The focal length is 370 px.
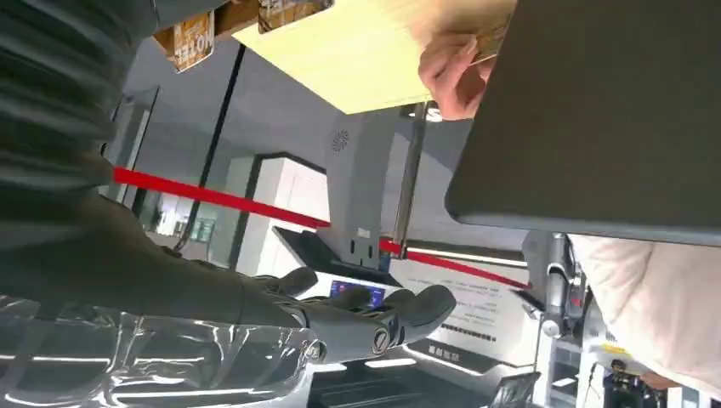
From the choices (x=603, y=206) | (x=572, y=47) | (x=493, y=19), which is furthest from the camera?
(x=493, y=19)

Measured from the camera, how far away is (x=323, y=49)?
17.62 inches

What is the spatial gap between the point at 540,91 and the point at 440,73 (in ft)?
0.92

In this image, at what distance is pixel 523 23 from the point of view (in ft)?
0.39

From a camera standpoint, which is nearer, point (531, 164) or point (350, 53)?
point (531, 164)

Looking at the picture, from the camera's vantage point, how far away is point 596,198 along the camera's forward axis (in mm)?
74

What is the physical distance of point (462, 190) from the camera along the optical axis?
0.305ft

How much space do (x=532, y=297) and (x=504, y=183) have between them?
2816mm

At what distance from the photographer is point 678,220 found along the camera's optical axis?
6.4 centimetres

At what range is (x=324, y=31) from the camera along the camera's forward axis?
41.1 centimetres

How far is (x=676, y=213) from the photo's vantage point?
0.07 metres

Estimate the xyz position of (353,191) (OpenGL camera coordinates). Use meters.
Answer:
(-0.028, 0.053, -1.308)

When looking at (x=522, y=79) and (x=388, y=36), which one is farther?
(x=388, y=36)

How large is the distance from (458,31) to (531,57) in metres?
0.30

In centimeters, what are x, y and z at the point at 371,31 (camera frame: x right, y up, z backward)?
(1.2, 19.0, -39.5)

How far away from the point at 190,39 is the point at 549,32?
8.02 inches

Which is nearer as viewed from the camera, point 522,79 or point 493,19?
point 522,79

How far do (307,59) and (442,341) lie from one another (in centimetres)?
521.9

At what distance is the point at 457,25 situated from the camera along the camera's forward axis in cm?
36.0

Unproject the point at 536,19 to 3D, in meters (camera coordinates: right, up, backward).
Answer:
(0.056, 0.060, -0.117)

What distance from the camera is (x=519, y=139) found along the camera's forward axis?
0.302 feet

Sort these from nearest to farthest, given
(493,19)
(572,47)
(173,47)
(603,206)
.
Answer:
(603,206), (572,47), (173,47), (493,19)

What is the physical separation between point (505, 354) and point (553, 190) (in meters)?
5.35
